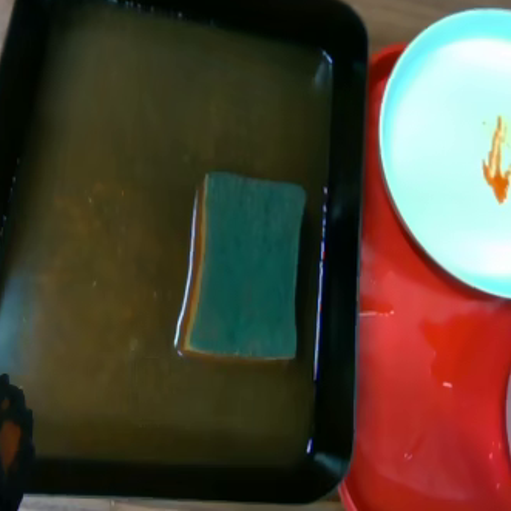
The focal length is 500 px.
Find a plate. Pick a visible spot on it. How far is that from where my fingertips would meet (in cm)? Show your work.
Where the fingertips would meet: pixel (273, 411), depth: about 9.5 cm
Plate: pixel (508, 145), depth: about 32.8 cm
Forward = object depth - fingertip depth = 32.8 - 9.5 = 23.3 cm
Right of the fingertips: about 15.2 cm
Down from the fingertips: about -9.2 cm
Straight-line distance = sqrt(forward^2 + right^2 + down^2) = sqrt(23.3^2 + 15.2^2 + (-9.2)^2) = 29.3 cm
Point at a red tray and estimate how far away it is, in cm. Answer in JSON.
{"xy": [442, 332], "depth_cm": 29.8}
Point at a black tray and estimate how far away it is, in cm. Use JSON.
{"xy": [250, 6], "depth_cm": 29.4}
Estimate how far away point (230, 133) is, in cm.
29.5
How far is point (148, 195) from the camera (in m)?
0.274
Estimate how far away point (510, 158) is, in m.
0.326
